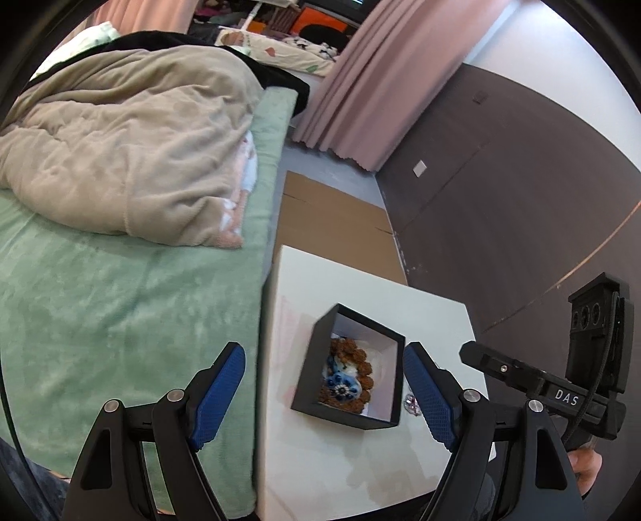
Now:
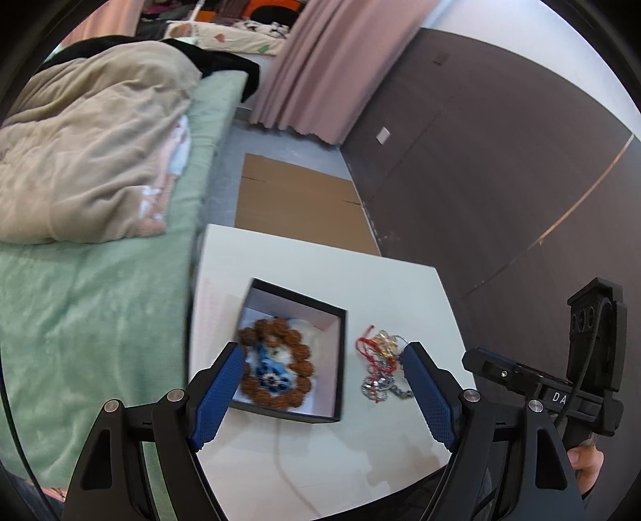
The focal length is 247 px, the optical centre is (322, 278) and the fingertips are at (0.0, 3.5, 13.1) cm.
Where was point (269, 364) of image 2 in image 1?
[342, 376]
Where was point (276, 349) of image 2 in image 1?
[345, 365]
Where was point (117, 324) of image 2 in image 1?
[195, 328]
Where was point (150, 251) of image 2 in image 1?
[228, 263]
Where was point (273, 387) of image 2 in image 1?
[341, 396]
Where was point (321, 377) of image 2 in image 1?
[378, 390]
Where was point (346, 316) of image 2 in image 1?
[404, 341]
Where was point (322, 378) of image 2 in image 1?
[380, 392]
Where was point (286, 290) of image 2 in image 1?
[361, 316]
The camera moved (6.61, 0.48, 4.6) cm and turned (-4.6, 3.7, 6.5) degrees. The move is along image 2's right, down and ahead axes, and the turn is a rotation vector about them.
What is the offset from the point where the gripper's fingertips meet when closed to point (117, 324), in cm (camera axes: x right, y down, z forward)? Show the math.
Match in image 1: (195, 328)
Lens distortion: too large to triangulate
Depth by eye ≈ 18.7 cm
Right of the camera ≈ -21.3 cm
Down from the camera ≈ 4.7 cm
Offset = (right, down, depth) − fingertips = (-21.3, 4.7, 18.7) − (0.0, 3.5, 13.1) = (-21.3, 1.2, 5.6) cm
Would the fingertips close on that exact spot? no
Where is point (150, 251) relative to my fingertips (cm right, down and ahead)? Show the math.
Match in image 1: (228, 263)
Lens distortion: too large to triangulate
Depth by eye ≈ 24.8 cm
Right of the camera ≈ -21.1 cm
Down from the camera ≈ -3.3 cm
Offset = (right, down, depth) − fingertips = (-21.1, -3.3, 24.8) − (0.0, 3.5, 13.1) = (-21.1, -6.8, 11.7) cm
Would the fingertips close on that exact spot? no
